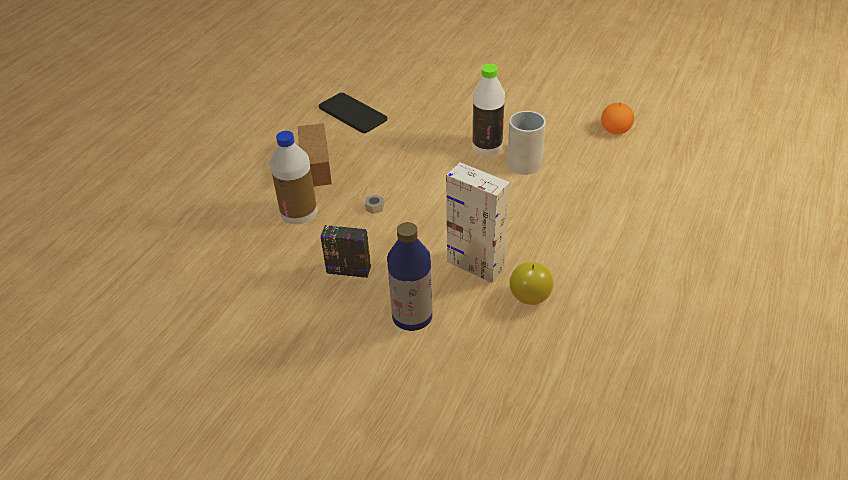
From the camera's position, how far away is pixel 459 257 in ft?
4.279

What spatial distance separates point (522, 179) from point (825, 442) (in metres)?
0.687

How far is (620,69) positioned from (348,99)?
625mm

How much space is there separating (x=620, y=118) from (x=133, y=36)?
1.229 meters

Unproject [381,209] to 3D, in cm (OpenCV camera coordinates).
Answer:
(-7.9, -5.6, 143.1)

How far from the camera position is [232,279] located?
131.8 cm

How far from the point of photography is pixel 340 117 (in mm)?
1650

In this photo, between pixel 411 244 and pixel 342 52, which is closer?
pixel 411 244

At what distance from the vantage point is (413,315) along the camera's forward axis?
1198mm

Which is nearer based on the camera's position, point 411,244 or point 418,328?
point 411,244

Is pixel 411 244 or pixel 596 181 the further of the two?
pixel 596 181

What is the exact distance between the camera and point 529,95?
1705 millimetres

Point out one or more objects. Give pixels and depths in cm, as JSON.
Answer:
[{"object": "phone", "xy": [353, 112], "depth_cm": 166.2}]

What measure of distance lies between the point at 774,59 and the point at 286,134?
116.4 cm

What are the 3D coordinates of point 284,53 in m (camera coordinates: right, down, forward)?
(-0.337, -0.451, 1.871)

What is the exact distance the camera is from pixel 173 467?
1.059 meters

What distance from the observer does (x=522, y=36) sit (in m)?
1.897

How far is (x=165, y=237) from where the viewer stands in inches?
55.15
